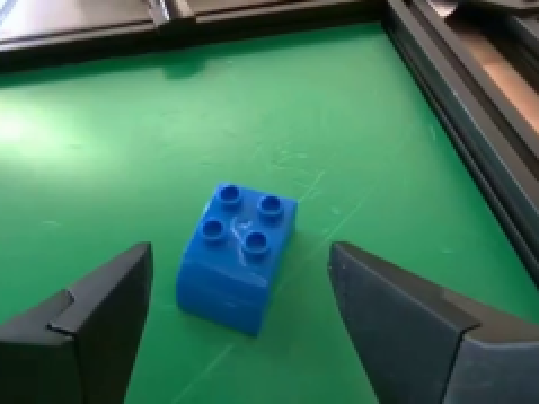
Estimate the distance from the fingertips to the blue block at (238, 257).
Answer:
About 1.7 cm
